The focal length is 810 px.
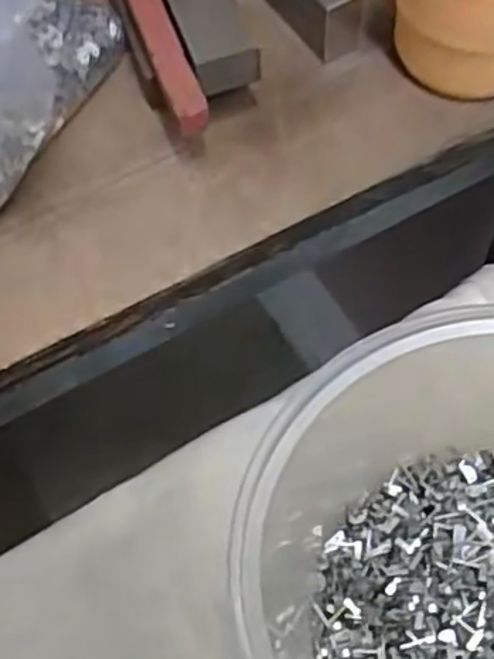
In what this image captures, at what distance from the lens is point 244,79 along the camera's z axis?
30.6 centimetres

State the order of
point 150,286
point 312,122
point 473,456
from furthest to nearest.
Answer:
point 312,122, point 150,286, point 473,456

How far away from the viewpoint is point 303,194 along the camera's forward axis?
0.974 feet

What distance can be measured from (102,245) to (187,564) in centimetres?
11.7

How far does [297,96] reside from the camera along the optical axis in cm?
32.2

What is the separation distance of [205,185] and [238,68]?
4.2cm

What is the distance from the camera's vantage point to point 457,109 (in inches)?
12.60

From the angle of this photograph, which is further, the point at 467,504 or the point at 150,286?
the point at 150,286

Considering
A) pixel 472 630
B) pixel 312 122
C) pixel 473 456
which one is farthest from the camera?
pixel 312 122

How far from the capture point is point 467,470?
0.824ft

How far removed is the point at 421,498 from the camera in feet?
0.81

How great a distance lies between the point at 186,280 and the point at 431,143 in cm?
10.5

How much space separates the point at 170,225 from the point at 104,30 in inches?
3.55

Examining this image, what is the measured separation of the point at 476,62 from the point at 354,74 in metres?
0.05

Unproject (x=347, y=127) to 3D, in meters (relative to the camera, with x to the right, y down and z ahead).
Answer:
(0.038, -0.074, 0.313)

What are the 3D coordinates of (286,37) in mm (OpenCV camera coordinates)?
(16, -116, 340)

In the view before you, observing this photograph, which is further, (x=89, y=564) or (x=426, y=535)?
(x=89, y=564)

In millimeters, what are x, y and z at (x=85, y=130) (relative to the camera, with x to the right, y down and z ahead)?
(-61, -74, 318)

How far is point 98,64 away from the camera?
0.33m

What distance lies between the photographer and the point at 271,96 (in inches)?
12.82

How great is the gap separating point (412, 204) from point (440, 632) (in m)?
0.19

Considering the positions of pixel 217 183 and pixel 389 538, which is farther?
pixel 217 183

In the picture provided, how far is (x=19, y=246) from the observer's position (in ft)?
0.98
